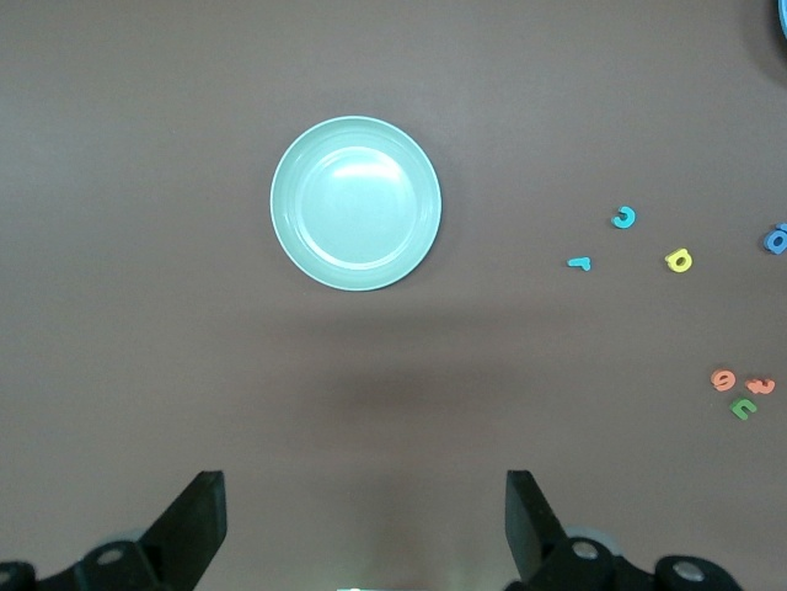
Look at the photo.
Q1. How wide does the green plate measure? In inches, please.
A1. Best guess: 7.7 inches.

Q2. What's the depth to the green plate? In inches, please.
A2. Looks like 22.2 inches.

